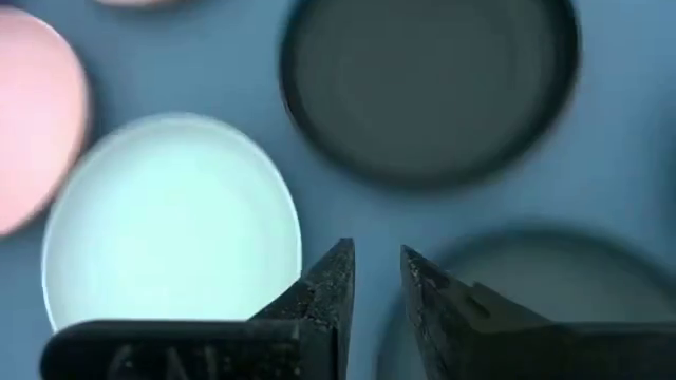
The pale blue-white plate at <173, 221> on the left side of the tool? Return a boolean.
True
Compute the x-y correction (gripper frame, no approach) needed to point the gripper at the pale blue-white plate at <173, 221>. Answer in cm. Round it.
14 centimeters left; 6 centimeters down
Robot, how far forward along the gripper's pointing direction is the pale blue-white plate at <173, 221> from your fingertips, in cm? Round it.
14 centimeters
